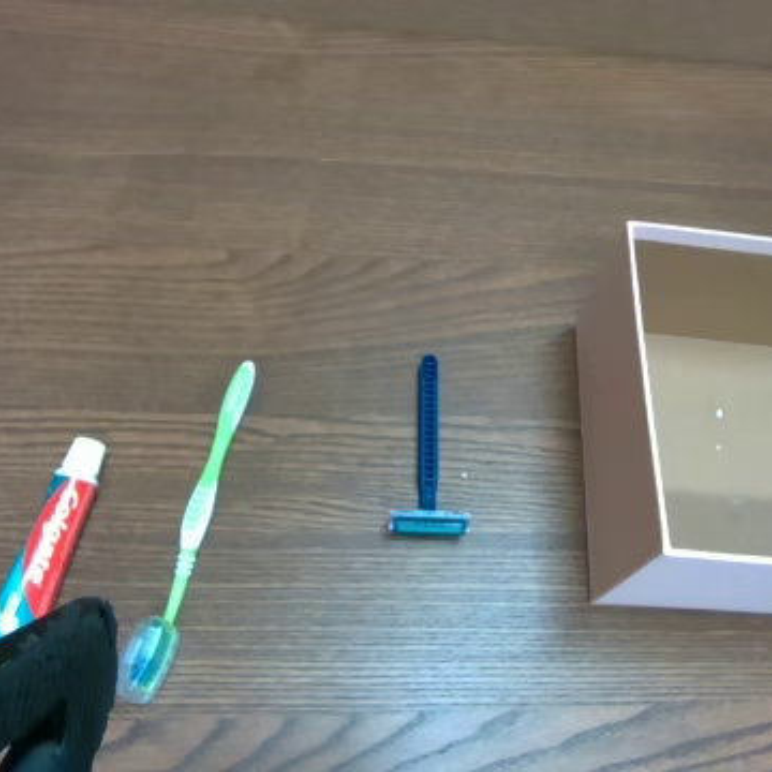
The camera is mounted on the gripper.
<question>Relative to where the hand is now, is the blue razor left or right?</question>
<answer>left</answer>
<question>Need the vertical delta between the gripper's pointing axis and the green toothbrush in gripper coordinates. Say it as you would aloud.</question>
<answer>eighteen centimetres down</answer>
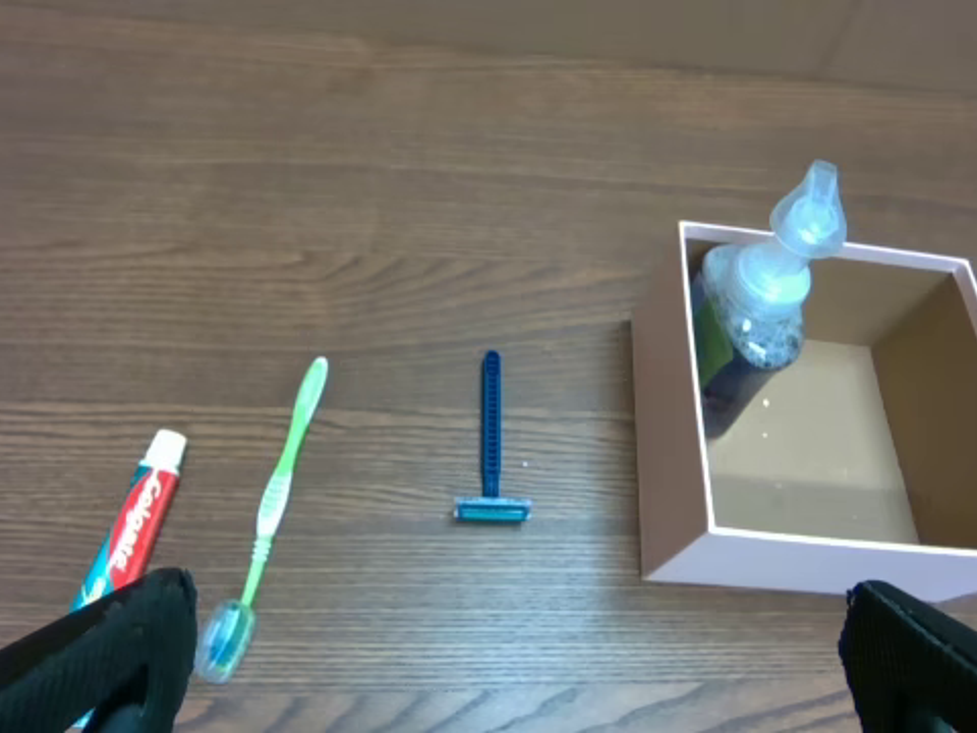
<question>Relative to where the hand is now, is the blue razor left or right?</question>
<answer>left</answer>
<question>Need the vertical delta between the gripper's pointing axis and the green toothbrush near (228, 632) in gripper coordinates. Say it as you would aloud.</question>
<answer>nineteen centimetres down</answer>
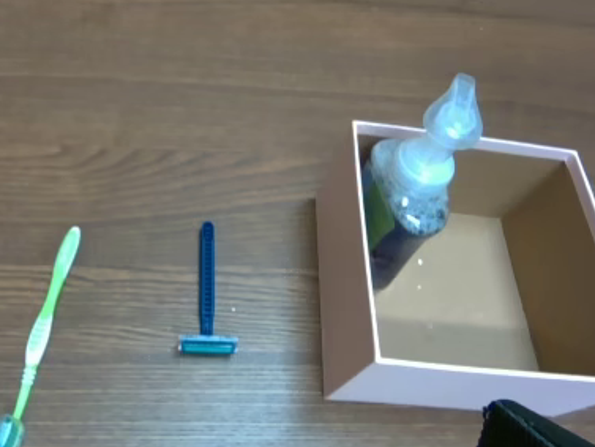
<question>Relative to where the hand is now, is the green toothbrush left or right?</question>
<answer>left</answer>
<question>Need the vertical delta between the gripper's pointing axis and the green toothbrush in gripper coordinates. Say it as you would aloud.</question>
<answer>nineteen centimetres down</answer>
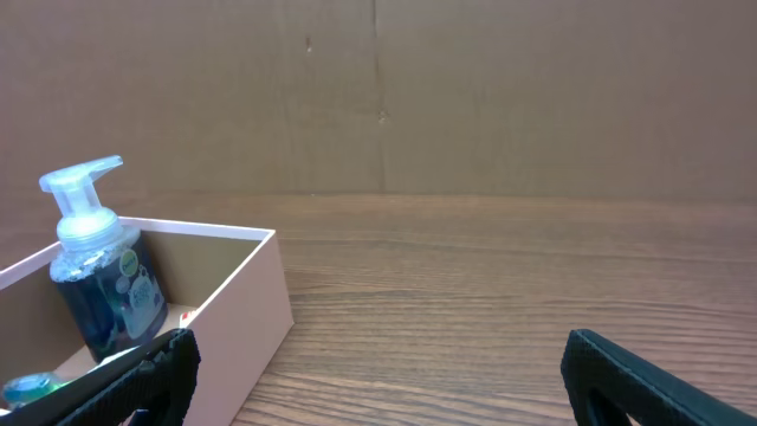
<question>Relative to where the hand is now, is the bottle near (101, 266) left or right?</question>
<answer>left</answer>
